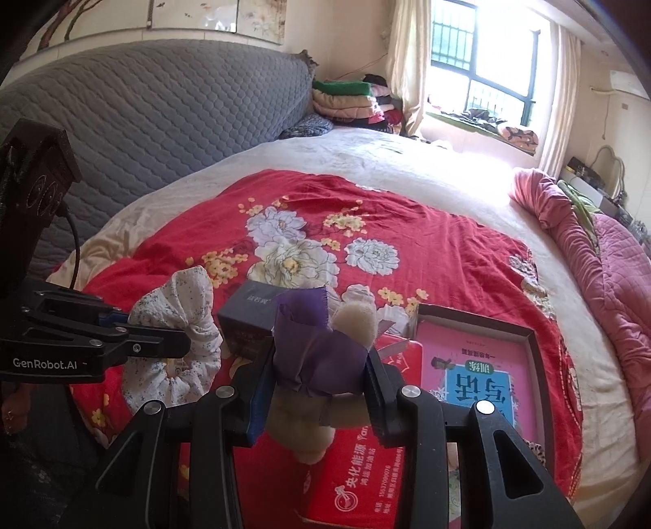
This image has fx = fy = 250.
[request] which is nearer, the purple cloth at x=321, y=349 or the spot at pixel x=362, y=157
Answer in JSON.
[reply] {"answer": "purple cloth at x=321, y=349"}
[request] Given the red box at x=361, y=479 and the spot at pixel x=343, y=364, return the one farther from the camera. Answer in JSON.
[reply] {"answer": "red box at x=361, y=479"}
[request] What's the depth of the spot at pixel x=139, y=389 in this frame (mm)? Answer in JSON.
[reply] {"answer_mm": 112}
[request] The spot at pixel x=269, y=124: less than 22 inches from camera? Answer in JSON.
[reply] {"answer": false}
